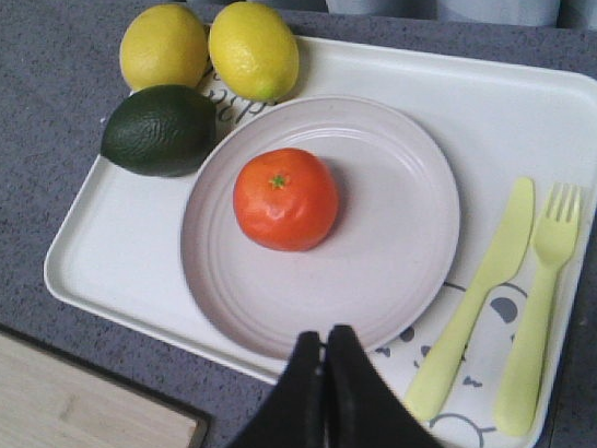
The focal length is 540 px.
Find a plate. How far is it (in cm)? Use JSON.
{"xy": [381, 267], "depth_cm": 36.2}
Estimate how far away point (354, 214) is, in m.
0.381
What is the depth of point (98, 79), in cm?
50.1
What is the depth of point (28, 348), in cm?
40.2
